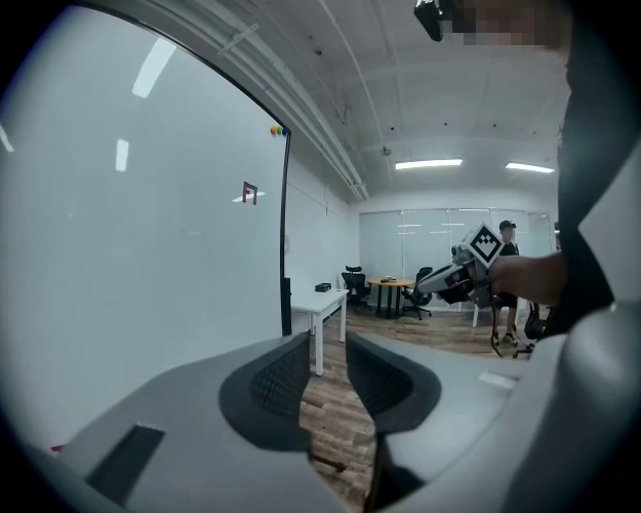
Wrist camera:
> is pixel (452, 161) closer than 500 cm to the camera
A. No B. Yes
B
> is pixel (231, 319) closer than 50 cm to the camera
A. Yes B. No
A
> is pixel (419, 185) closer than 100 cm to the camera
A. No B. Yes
A
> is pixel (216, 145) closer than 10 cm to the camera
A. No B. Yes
A
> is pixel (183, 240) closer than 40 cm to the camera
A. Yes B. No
A
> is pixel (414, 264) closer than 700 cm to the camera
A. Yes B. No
A
